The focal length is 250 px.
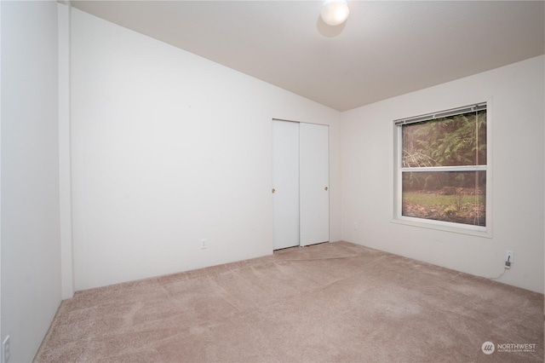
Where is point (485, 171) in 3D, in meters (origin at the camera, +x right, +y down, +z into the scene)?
(2.48, -0.11, 2.86)

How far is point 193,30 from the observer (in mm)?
2627

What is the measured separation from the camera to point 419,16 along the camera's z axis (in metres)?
2.07

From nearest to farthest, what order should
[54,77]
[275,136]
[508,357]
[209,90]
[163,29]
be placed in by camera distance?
[508,357] < [54,77] < [163,29] < [209,90] < [275,136]

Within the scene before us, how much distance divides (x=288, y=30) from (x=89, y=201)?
8.73 ft

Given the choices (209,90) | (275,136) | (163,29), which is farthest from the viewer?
(275,136)

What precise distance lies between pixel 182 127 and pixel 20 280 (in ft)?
6.73

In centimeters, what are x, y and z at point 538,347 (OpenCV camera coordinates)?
(179, 111, 165)

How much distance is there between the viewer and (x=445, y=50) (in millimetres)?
2445

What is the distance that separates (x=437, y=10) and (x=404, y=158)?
216 centimetres

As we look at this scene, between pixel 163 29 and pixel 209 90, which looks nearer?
pixel 163 29

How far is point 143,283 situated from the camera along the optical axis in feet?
8.80

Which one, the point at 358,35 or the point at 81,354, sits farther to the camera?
the point at 358,35

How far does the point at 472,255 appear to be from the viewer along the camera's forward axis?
9.45ft

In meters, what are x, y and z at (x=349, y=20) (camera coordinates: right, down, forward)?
(0.69, -1.45, 2.21)

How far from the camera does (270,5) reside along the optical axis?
2.16 meters

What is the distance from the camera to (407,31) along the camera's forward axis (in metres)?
2.25

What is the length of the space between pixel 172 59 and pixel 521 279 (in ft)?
14.8

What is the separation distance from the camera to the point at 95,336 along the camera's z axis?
180 cm

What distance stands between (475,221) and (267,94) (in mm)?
3177

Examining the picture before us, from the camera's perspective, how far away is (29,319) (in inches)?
60.2

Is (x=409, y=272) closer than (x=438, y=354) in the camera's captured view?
No

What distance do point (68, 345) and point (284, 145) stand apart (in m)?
3.25
